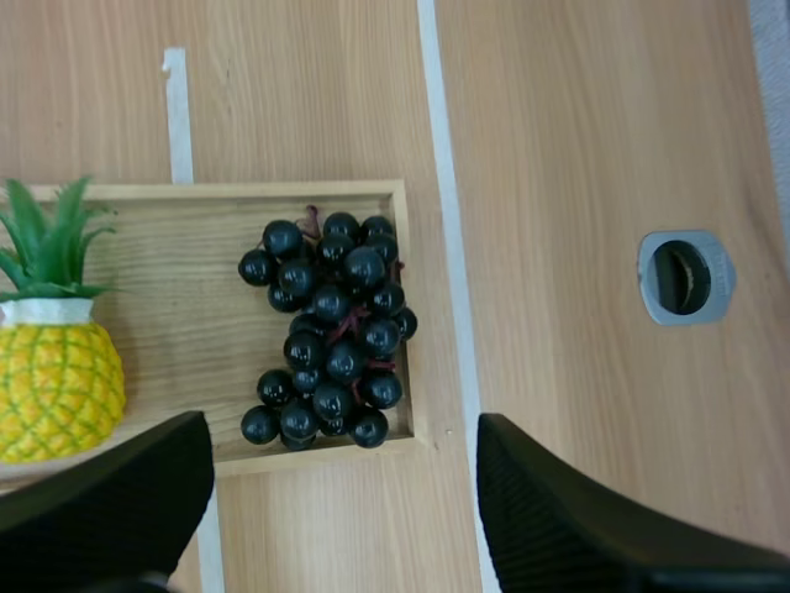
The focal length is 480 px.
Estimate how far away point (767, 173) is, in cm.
37.0
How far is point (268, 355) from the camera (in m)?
0.28
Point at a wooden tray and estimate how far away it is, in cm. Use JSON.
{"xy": [195, 334], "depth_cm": 27.2}
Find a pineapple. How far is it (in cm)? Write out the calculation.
Position in the image: (62, 371)
Edge pixels: (62, 188), (62, 456)
Apparent size = 456 − 188 = 268 px
Actual size ≈ 12.1 cm
Distance = focal length × actual size ÷ apparent size = 480 × 12.1 ÷ 268 = 21.7 cm
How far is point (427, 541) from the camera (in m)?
0.29
